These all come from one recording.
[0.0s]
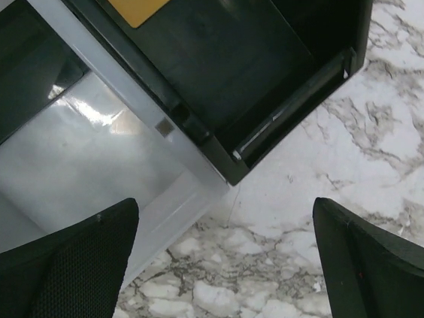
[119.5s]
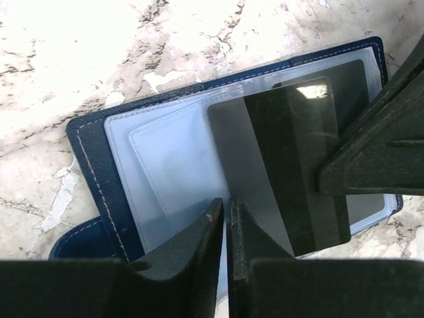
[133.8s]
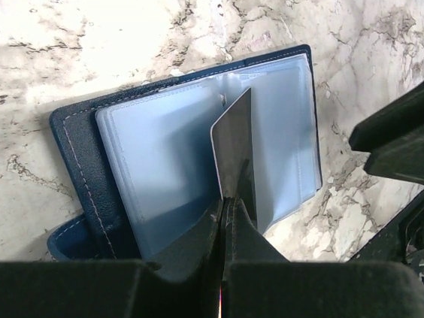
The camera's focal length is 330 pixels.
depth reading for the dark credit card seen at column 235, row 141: 15.8 cm
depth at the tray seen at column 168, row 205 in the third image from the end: 19.5 cm
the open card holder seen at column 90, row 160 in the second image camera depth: 13.4 cm
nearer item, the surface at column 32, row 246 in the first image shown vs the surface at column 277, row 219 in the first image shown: the surface at column 32, row 246 in the first image shown
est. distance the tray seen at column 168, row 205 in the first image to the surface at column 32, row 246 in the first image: 10.5 cm
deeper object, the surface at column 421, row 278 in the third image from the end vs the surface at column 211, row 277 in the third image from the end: the surface at column 211, row 277 in the third image from the end
